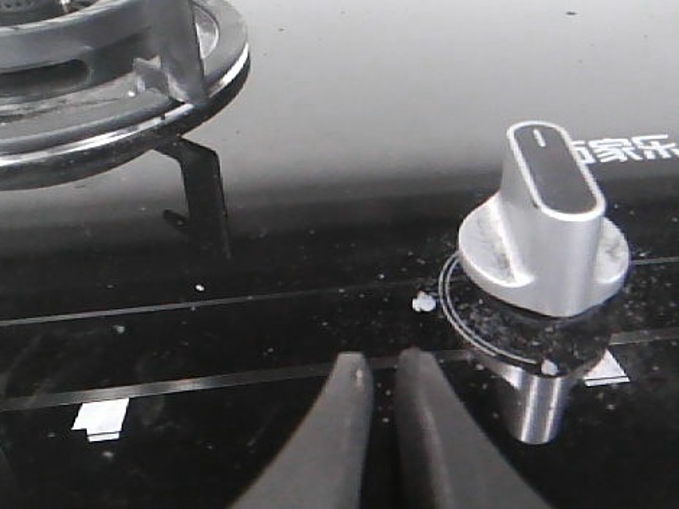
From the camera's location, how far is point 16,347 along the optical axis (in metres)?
0.20

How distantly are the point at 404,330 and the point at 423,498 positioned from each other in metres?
0.11

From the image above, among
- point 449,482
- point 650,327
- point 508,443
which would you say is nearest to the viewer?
point 449,482

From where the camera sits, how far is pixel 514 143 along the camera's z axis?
6.86 inches

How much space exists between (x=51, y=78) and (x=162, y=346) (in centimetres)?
14.9

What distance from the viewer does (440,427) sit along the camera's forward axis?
3.53 inches

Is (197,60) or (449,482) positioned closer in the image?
(449,482)

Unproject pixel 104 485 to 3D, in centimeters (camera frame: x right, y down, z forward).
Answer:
(-4.9, 4.8, 15.8)

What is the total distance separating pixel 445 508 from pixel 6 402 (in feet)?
0.46

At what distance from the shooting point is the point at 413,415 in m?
0.09

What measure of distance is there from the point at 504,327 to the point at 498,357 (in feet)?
0.04

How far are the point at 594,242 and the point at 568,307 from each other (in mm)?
18

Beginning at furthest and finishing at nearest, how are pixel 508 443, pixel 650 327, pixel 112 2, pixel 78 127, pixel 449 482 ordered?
1. pixel 112 2
2. pixel 78 127
3. pixel 650 327
4. pixel 508 443
5. pixel 449 482

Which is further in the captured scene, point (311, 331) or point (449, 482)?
point (311, 331)

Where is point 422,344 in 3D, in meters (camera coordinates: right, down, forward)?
(0.021, 0.023, 0.180)

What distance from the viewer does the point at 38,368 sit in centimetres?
18.9

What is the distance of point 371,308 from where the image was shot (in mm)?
194

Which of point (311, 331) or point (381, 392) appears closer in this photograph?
point (381, 392)

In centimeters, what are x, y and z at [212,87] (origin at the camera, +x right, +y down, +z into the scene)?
(-5.2, -6.9, 29.5)

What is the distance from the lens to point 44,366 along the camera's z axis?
189mm

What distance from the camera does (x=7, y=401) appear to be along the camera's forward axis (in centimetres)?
18.0

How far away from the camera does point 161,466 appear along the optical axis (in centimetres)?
16.1

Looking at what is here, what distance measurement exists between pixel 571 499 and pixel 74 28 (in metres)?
0.24
